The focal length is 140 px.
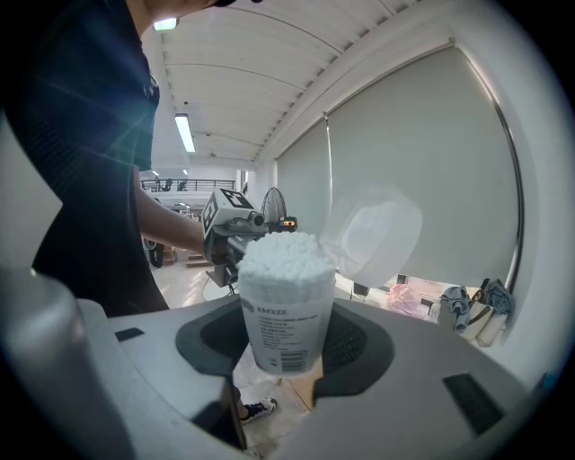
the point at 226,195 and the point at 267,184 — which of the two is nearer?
the point at 226,195

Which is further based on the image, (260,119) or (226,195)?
(260,119)

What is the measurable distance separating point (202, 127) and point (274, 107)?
138.5cm

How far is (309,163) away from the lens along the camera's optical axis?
199.1cm

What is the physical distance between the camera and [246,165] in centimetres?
380.7

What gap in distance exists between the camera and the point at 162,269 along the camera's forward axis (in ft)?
7.60

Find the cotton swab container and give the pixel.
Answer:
[279, 314]

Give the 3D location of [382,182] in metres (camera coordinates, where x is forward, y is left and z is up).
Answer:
(1.072, -0.884, 0.422)

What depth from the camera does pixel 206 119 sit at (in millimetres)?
1785

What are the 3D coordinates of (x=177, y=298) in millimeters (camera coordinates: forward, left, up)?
(1471, 1521, -983)

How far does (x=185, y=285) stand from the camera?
1.88 m

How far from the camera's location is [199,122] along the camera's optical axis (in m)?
1.81

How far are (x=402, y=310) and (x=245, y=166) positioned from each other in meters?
4.46

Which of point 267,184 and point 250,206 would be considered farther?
point 267,184

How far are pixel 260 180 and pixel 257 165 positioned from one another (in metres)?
0.61

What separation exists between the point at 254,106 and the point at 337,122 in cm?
131.2

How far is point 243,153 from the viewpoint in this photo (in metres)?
3.25

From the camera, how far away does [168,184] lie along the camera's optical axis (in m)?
5.15
